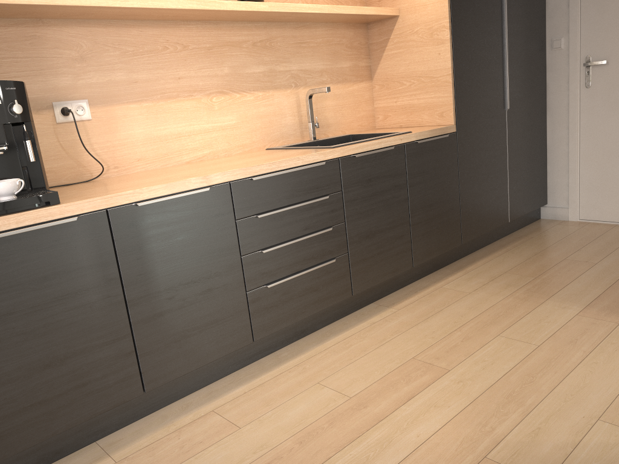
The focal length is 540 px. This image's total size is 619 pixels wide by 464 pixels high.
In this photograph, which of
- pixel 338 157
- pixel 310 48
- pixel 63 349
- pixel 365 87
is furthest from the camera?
pixel 365 87

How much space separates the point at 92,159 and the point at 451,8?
2.08 m

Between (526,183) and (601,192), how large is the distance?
528mm

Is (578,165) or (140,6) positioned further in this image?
(578,165)

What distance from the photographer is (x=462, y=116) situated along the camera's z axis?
318cm

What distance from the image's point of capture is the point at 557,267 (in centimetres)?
307

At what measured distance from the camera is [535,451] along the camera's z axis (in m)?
1.59

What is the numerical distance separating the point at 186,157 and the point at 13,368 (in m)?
1.30

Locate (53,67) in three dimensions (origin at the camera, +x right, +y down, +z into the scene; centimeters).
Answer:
(-104, -67, 218)

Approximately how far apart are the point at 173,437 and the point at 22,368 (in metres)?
0.55

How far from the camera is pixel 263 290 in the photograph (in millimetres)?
2279

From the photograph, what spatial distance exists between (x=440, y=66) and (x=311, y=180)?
126 centimetres

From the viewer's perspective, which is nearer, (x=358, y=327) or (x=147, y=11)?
(x=147, y=11)

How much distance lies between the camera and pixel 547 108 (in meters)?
3.92

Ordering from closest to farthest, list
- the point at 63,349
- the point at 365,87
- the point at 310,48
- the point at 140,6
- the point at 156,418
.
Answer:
1. the point at 63,349
2. the point at 156,418
3. the point at 140,6
4. the point at 310,48
5. the point at 365,87

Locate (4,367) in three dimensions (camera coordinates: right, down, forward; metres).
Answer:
(-0.92, 0.41, 1.62)

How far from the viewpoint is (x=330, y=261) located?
8.28 ft

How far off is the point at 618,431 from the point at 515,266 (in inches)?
62.9

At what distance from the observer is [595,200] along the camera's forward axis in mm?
3827

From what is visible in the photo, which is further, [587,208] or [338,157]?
[587,208]

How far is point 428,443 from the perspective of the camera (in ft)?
5.50

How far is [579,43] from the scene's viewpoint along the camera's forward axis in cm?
366

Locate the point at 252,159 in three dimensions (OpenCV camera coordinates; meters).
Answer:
(-0.26, -0.33, 2.43)
